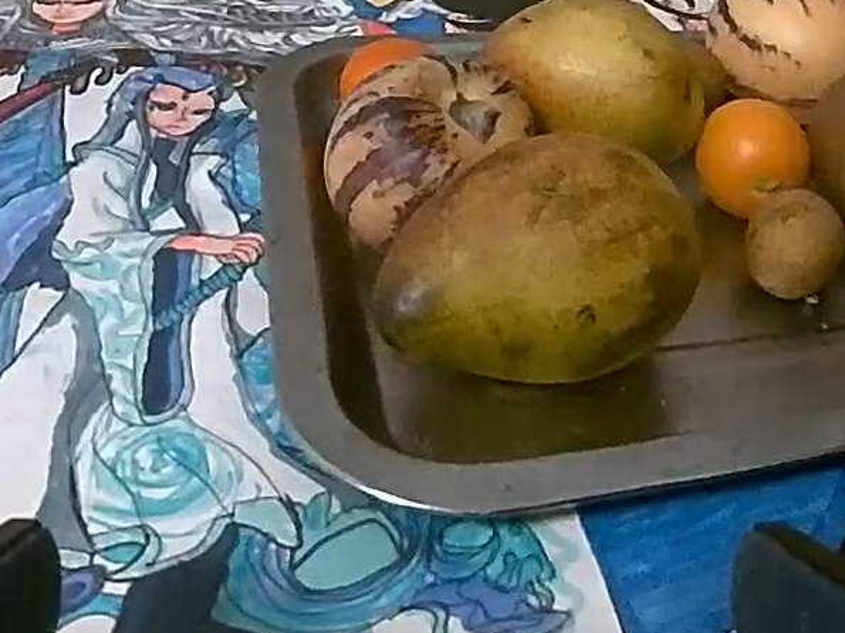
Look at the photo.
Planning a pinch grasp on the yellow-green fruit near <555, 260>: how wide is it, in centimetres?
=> 6.0 centimetres
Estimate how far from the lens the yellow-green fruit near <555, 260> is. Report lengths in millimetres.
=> 199 millimetres
